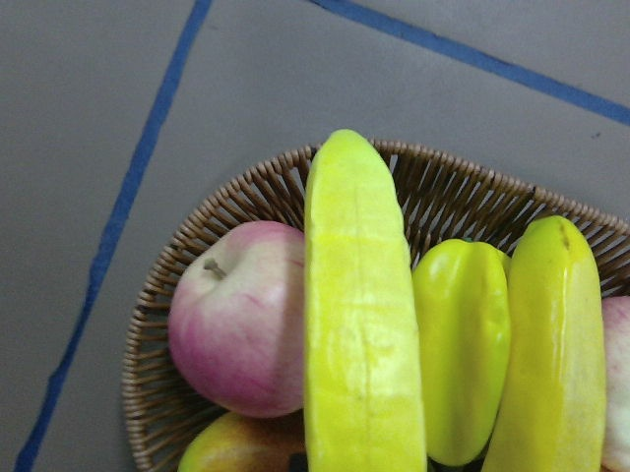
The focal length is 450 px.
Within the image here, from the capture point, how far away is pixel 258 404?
6.88 inches

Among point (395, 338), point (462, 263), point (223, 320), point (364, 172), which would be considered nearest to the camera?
point (395, 338)

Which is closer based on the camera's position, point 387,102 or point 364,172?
point 364,172

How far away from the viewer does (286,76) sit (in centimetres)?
26.5

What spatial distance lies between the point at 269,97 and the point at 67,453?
0.23 meters

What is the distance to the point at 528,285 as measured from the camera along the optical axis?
19.2cm

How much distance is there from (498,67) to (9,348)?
1.068ft

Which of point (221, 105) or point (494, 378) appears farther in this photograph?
point (221, 105)

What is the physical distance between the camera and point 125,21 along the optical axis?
0.26m

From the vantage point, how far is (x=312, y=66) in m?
0.27

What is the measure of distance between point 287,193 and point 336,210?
10.6 centimetres

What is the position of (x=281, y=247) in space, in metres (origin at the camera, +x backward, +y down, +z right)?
(-0.187, 0.005, -0.014)

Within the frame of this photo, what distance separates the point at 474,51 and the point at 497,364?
18.2 cm

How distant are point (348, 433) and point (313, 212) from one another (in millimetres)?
59

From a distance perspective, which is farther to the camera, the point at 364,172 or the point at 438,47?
the point at 438,47

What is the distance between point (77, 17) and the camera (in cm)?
26.3

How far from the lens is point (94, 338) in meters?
0.26

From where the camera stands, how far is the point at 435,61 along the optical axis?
267 millimetres

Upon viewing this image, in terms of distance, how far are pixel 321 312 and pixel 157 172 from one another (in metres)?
0.18

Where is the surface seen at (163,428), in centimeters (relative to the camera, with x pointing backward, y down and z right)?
(-22.4, 9.6, -7.5)

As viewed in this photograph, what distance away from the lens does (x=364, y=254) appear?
0.408ft

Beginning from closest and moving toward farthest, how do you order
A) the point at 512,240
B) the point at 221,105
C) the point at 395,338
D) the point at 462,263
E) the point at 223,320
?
the point at 395,338 < the point at 223,320 < the point at 462,263 < the point at 512,240 < the point at 221,105

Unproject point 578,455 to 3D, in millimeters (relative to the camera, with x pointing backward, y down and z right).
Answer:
(-167, 82, 97)
